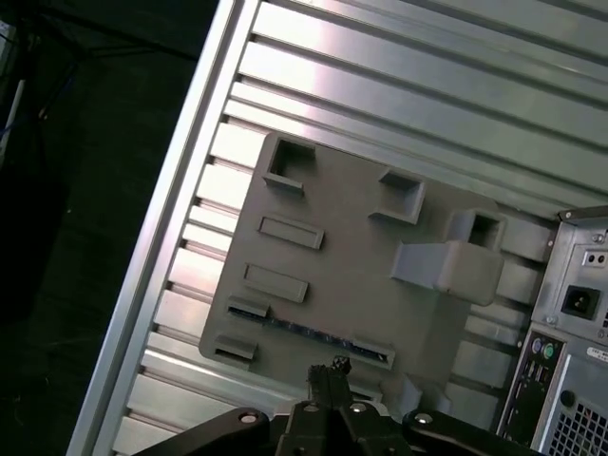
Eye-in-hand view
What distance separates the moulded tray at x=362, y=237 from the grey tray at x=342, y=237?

approximately 17 mm

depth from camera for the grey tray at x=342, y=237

approximately 330 mm

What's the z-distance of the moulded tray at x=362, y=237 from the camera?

approximately 330 mm

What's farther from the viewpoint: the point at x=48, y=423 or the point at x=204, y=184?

the point at x=48, y=423

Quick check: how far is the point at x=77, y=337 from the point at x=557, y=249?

approximately 1262 mm

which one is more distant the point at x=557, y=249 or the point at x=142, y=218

the point at x=142, y=218

